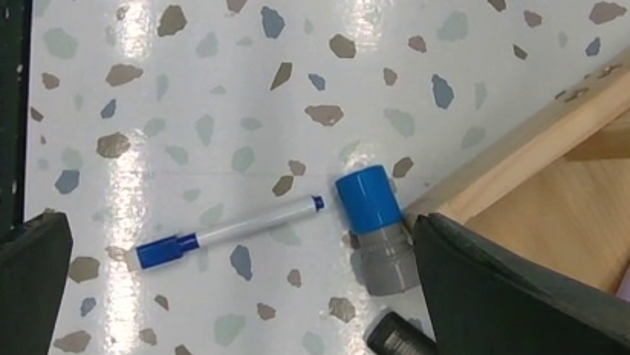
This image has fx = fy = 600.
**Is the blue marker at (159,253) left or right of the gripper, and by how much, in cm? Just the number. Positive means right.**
-4

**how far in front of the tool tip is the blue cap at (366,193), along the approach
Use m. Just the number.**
0.10

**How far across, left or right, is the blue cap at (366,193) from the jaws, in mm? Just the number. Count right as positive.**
64

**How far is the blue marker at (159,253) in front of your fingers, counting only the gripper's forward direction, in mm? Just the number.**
86

